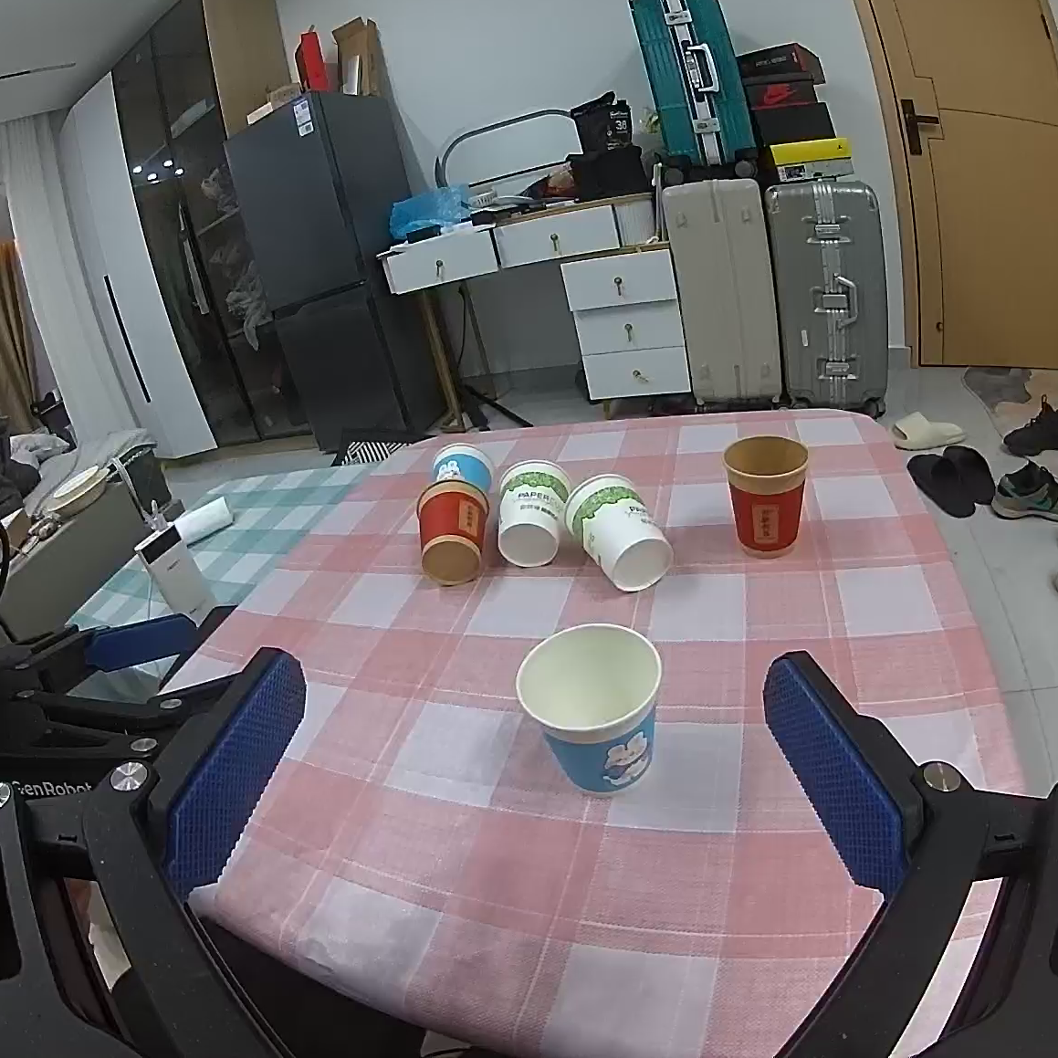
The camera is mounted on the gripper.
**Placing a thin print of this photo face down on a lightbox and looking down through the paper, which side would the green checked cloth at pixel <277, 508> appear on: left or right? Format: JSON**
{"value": "right"}

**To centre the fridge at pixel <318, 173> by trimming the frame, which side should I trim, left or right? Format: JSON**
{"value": "right"}

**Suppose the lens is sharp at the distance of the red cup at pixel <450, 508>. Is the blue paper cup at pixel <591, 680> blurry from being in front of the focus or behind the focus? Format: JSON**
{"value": "in front of the focus"}

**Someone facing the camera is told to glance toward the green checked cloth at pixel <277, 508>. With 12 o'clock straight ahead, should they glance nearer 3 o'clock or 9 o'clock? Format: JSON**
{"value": "3 o'clock"}

